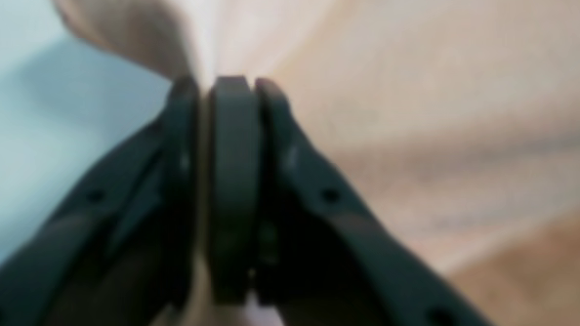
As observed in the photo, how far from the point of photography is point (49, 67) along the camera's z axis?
187mm

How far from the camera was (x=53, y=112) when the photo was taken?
7.42 inches

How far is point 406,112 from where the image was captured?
0.153 meters

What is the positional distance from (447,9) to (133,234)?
0.117 meters

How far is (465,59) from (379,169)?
0.039 m

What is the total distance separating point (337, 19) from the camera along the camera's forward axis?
15.6cm

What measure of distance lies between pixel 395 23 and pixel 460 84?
25mm

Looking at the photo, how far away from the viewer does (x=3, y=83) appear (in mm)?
191

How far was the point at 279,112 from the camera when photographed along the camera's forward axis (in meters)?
0.099

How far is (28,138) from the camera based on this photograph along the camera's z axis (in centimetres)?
19.1

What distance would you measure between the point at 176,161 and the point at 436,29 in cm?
9.9

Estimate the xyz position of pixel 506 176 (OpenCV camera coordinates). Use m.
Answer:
(0.059, 0.003, 0.157)

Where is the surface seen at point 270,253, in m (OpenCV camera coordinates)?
(-0.004, 0.016, 0.094)

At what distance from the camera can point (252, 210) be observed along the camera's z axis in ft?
0.297

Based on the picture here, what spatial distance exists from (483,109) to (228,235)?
0.093 meters

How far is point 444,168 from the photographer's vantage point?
155 mm

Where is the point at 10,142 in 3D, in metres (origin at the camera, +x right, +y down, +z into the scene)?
(-0.108, -0.008, 0.193)

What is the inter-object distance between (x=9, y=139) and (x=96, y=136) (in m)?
0.038
